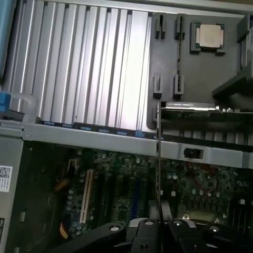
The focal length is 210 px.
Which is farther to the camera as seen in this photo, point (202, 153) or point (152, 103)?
point (152, 103)

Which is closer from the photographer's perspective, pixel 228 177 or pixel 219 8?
pixel 228 177

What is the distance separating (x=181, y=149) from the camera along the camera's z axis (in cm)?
20.5

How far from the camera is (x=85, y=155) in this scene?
36.4 cm

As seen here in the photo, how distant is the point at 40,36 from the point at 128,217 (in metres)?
0.368

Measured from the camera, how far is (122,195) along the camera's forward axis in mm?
355

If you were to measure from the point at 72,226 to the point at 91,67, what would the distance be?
282 mm

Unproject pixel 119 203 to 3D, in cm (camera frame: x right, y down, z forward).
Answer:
(-1.1, 13.2, 35.4)

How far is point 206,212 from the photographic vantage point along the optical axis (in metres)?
0.342

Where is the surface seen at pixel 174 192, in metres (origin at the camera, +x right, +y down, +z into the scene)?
(0.078, 0.108, 0.332)

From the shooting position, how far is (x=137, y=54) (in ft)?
1.286

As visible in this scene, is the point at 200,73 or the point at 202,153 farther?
the point at 200,73

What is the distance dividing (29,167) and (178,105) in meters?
0.208

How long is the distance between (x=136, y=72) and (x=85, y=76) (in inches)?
3.75

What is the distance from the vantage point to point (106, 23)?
400 millimetres

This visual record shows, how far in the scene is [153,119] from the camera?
0.373 m

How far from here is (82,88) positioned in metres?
0.392
